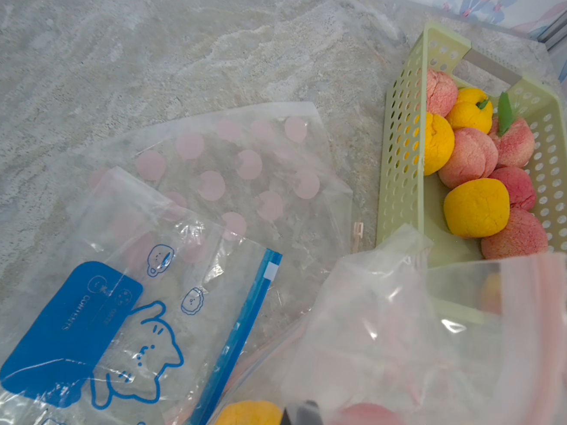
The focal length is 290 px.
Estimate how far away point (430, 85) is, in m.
0.33
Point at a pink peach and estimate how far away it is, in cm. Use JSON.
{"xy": [474, 158], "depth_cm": 33.0}
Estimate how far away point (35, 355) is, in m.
0.19
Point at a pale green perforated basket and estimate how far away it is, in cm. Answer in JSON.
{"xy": [413, 194], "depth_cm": 26.2}
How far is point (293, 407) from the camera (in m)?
0.09
